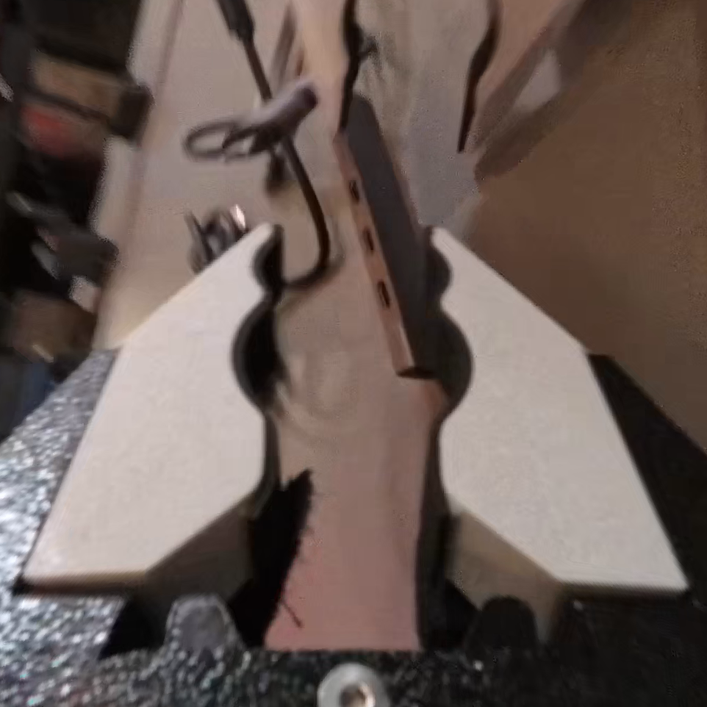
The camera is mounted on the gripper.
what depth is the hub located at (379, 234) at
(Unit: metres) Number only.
0.171
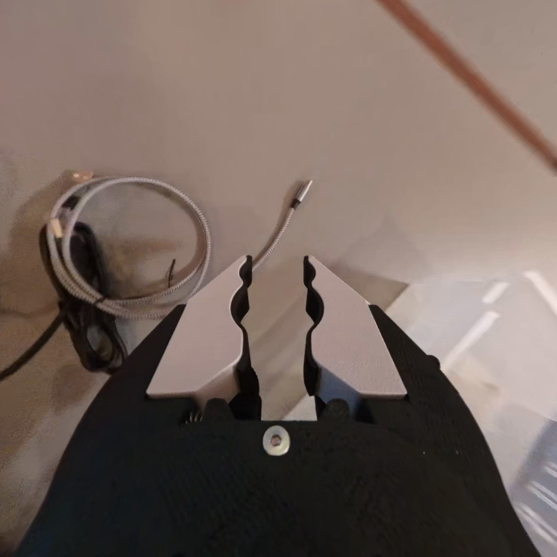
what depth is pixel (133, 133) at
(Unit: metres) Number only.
0.195
